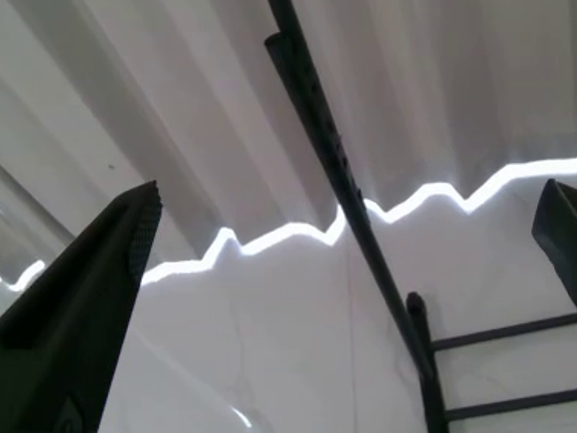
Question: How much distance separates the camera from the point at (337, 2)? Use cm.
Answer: 95.8 centimetres

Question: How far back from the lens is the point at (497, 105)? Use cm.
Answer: 107.5 centimetres

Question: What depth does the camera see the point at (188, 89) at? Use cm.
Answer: 108.0 centimetres

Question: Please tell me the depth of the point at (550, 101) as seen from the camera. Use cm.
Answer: 105.1 centimetres

